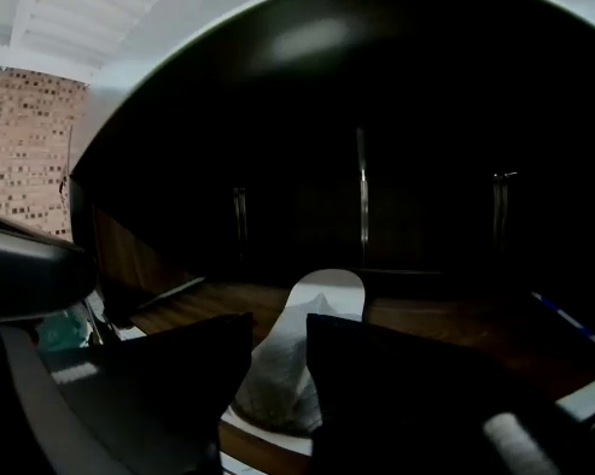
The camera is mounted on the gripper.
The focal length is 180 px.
- how far away is point <419, 315> from the camera in this shot
Measure in meters. A rough figure will do.
- I'd estimate 0.25 m.
- In this picture, how far from the camera is point <359, 238>? Measure in meters. A rough figure will do.
- I'd say 0.45 m.
- How far from the camera would you say point <239, 299> is? Measure in meters. A rough figure will do.
- Somewhere near 0.32 m.
- Camera-to-point <425, 324> range? Measure in meters. A rough figure will do.
- The depth is 0.22 m.
- Find the depth of point <135, 240>. Measure in meters. A rough figure will do.
- Somewhere near 0.26 m.
- Tell me how far into the scene point <257, 289> sits, measured from the camera. Measure in meters. A rough figure will do.
- Approximately 0.36 m.
